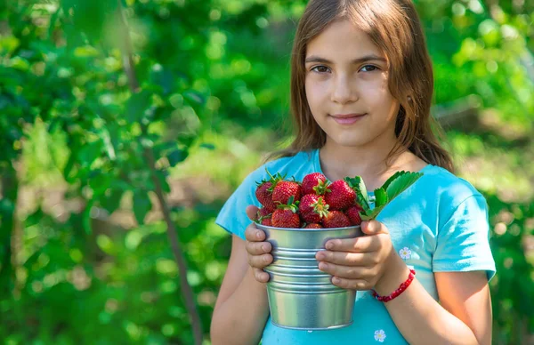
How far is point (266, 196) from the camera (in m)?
1.26
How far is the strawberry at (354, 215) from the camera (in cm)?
120.9
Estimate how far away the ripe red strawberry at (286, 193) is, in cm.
121.8
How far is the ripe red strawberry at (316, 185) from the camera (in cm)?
123.3
